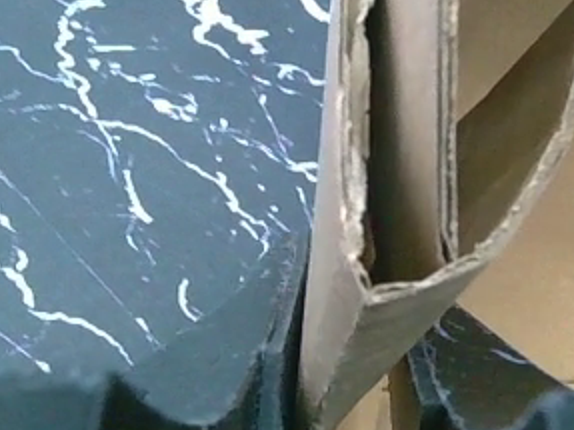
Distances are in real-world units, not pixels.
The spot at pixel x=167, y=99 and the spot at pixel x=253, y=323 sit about 25.0 cm from each other.
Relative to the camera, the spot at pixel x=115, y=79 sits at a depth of 34.7 cm.
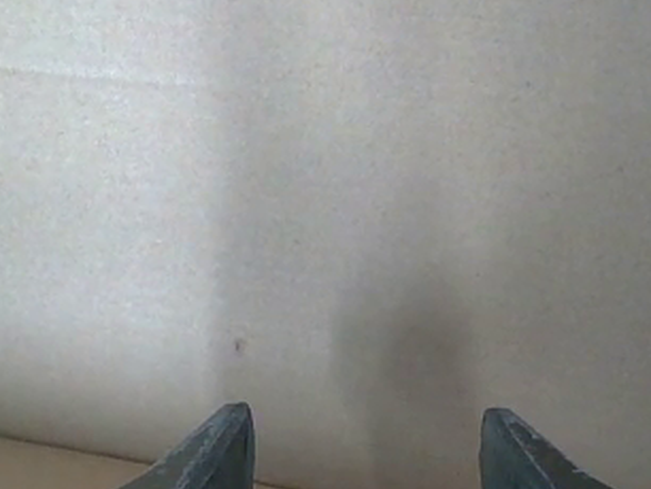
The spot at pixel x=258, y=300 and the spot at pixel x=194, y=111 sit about 4.1 cm from each other.
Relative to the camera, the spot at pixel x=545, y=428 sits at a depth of 16.7 cm.
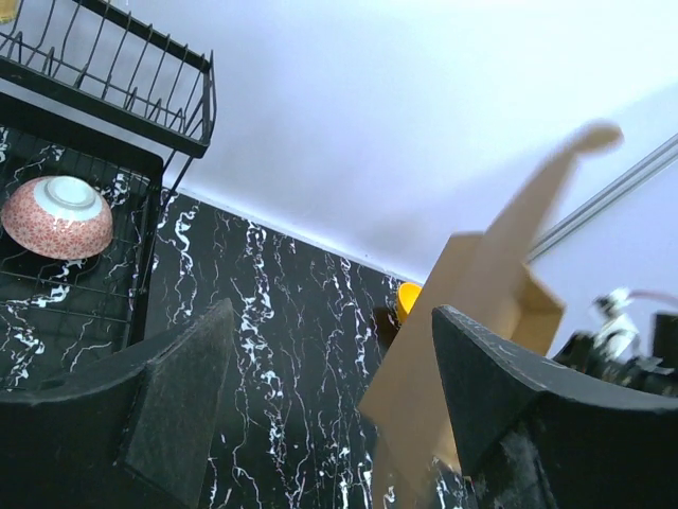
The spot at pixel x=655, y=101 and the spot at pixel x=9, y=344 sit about 106.2 cm from each other.
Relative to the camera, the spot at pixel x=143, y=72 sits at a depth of 58.8 cm.
